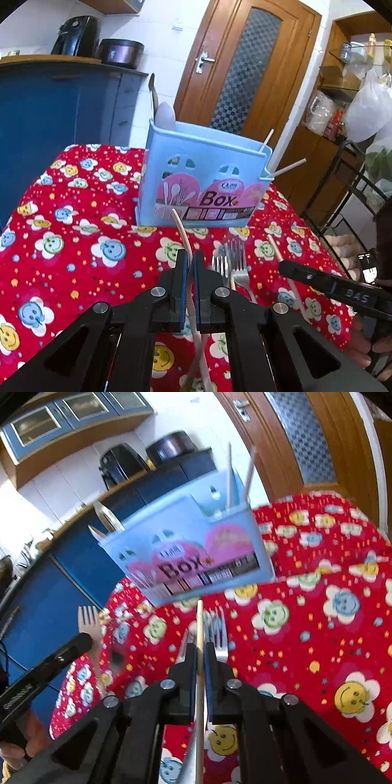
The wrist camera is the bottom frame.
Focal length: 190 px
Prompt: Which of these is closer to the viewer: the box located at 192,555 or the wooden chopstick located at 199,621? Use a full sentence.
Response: Out of the box located at 192,555 and the wooden chopstick located at 199,621, closest to the camera is the wooden chopstick.

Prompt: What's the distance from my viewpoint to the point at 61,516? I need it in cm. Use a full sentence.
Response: From the lens, the point at 61,516 is about 86.7 cm away.

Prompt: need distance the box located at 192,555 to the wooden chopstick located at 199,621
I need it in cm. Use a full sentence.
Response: The vector from the box located at 192,555 to the wooden chopstick located at 199,621 has a length of 9.0 cm.

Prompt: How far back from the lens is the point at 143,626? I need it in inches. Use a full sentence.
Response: The estimated depth of the point at 143,626 from the camera is 10.0 in.

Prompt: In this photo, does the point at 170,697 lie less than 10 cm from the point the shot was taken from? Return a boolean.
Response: True

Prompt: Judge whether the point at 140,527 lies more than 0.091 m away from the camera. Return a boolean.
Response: True

